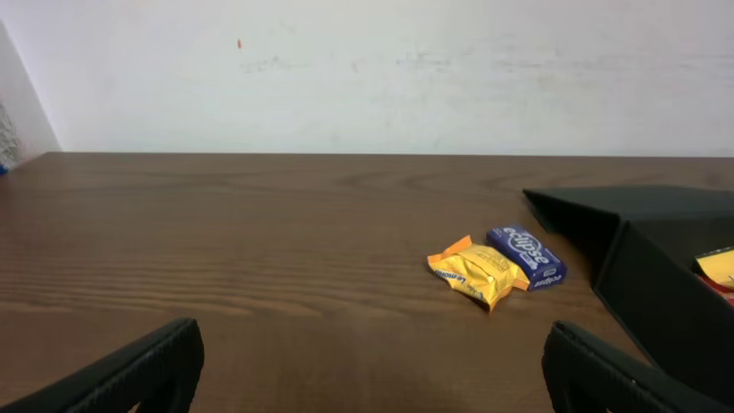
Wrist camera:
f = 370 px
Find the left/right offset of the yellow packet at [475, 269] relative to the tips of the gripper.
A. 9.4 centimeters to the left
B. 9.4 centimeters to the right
B
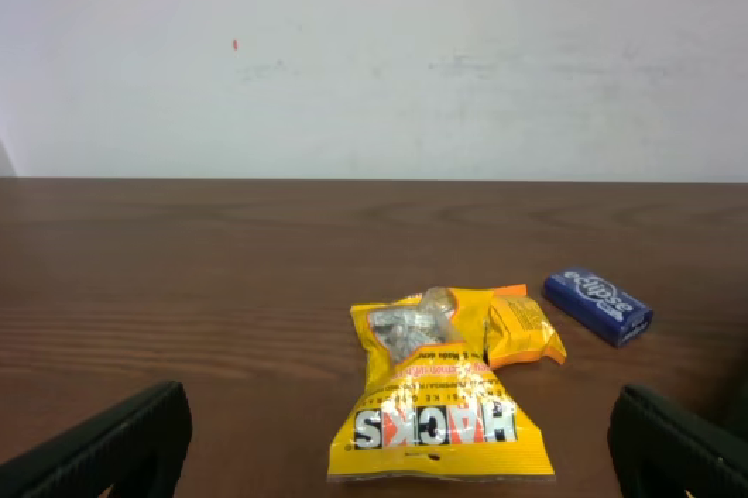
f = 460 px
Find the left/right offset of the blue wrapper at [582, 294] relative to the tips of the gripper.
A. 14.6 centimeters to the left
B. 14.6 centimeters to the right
B
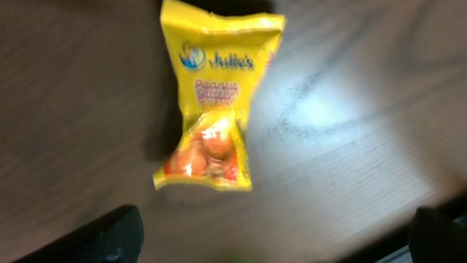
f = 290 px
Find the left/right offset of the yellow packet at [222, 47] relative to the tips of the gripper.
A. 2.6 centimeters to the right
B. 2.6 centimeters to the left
B
